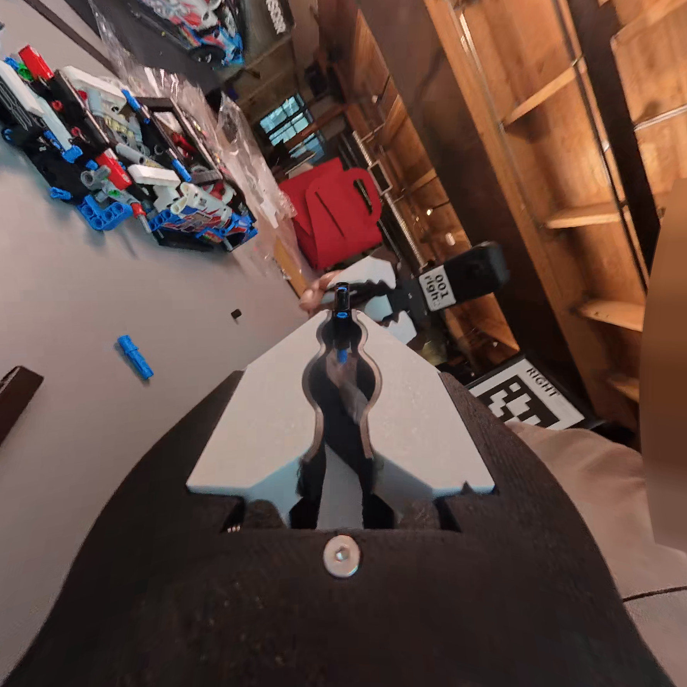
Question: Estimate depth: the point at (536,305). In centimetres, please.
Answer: Approximately 415.1 centimetres.

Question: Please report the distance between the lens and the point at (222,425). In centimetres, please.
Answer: 7.8 centimetres from the camera.

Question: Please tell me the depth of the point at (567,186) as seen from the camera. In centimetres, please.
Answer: Roughly 345.0 centimetres from the viewpoint.

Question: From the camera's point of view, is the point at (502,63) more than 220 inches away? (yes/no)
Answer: No.

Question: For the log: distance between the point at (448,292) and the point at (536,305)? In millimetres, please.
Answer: Around 4590 millimetres.

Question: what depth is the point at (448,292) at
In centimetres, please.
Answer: About 31.2 centimetres.

